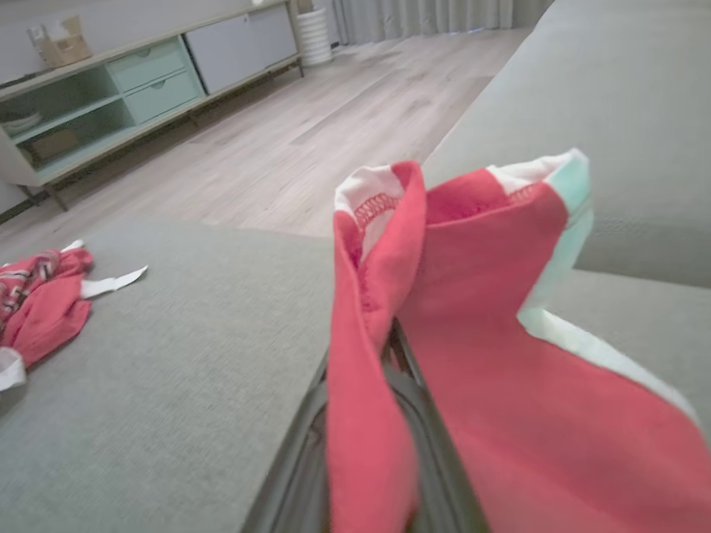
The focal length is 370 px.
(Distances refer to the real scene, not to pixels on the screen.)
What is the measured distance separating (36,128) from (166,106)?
0.595 metres

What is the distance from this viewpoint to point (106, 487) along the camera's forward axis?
199 millimetres

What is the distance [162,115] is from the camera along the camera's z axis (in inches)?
78.32

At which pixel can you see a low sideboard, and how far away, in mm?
(110, 88), 1805 mm

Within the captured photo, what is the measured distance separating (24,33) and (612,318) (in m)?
2.519

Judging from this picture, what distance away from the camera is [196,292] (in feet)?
1.110

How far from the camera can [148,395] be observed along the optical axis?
0.811 feet

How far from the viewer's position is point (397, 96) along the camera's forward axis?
1997mm

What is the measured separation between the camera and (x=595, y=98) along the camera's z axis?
21.40 inches

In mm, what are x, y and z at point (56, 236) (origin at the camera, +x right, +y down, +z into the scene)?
(-1218, -123, 1508)

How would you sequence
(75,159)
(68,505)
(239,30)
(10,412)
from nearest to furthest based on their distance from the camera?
(68,505) → (10,412) → (75,159) → (239,30)

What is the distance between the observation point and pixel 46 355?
309 millimetres

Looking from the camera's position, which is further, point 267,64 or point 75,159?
point 267,64

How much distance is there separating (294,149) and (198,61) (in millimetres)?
927

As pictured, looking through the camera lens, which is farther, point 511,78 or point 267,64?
point 267,64

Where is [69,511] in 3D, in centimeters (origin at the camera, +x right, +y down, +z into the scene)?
(-16.1, 13.8, 19.3)

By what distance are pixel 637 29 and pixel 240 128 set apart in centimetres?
184.5

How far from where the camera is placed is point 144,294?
0.354 meters
